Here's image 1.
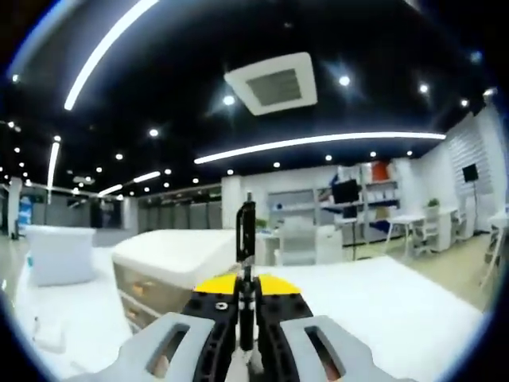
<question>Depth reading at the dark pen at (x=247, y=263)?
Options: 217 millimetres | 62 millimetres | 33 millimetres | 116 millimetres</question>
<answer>116 millimetres</answer>
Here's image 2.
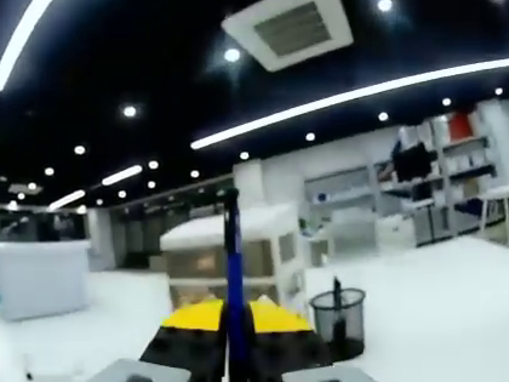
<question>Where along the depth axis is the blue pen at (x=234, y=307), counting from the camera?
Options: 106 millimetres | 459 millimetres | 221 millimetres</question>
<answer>106 millimetres</answer>
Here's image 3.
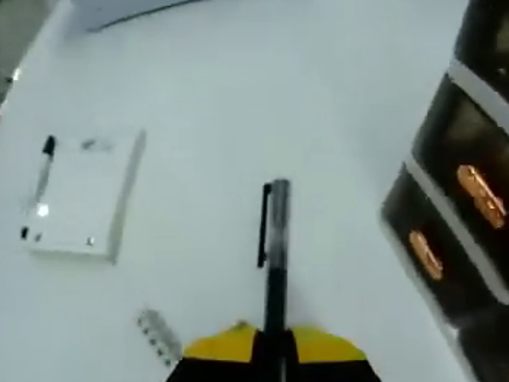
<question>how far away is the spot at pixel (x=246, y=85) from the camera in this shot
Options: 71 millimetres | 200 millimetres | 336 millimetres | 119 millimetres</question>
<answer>336 millimetres</answer>
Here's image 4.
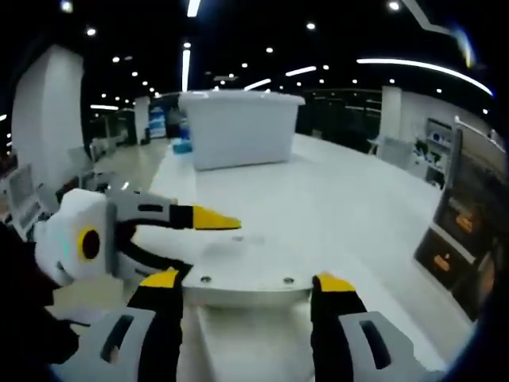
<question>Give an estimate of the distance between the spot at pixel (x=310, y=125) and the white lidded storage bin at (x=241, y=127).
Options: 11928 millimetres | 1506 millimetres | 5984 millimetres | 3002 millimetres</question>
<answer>5984 millimetres</answer>
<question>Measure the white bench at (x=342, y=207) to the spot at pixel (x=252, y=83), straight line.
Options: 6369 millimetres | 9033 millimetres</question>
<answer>6369 millimetres</answer>
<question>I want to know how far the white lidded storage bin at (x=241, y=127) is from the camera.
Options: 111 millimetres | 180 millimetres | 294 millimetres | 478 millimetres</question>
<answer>478 millimetres</answer>
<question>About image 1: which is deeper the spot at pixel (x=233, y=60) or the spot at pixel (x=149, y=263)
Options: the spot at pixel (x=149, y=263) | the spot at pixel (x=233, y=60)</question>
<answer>the spot at pixel (x=233, y=60)</answer>
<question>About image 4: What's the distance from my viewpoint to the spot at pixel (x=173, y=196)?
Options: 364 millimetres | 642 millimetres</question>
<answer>364 millimetres</answer>
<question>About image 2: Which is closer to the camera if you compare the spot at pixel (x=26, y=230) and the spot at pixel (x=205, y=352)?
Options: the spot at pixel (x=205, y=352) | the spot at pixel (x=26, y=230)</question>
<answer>the spot at pixel (x=205, y=352)</answer>
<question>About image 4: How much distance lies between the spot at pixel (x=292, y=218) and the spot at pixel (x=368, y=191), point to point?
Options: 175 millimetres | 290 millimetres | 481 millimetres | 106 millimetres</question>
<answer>290 millimetres</answer>
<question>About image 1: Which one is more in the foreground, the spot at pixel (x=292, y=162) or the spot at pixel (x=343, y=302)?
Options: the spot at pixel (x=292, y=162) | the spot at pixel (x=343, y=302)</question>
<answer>the spot at pixel (x=343, y=302)</answer>
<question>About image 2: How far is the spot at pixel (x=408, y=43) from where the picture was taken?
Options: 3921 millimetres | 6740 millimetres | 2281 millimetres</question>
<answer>2281 millimetres</answer>
